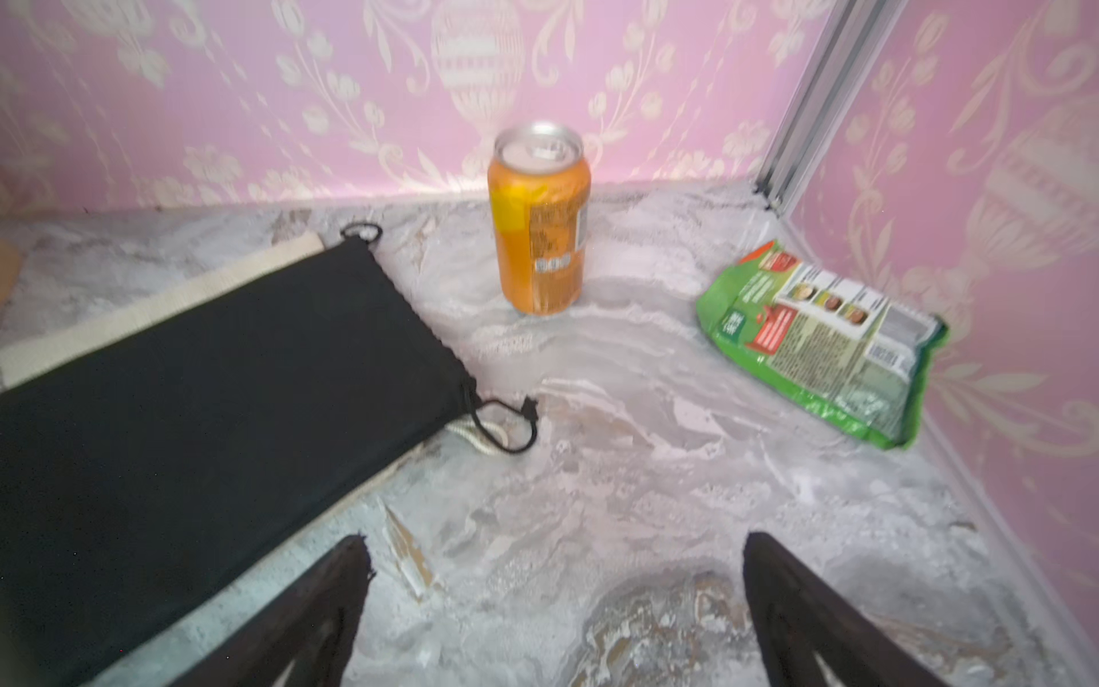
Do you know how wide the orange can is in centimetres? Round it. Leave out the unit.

6

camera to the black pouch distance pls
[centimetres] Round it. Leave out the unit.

24

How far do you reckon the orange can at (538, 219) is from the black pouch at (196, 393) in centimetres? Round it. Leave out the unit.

24

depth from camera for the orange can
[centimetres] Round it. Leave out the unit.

23

